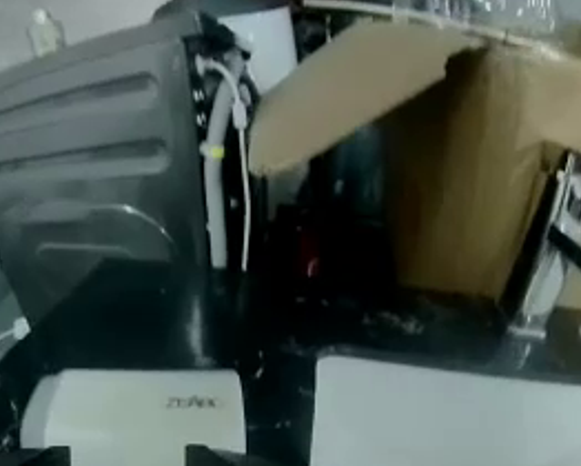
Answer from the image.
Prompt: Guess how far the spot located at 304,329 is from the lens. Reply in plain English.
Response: The range from the camera to the spot located at 304,329 is 0.323 meters.

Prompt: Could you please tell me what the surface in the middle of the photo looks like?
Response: Dark and glossy

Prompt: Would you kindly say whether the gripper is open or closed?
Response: It appears to be open

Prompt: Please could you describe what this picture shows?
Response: A cluttered area with a grey ribbed metal appliance with a hose and cable beside it, an open cardboard box, and a shiny black surface, with pale, smooth shapes in the foreground.

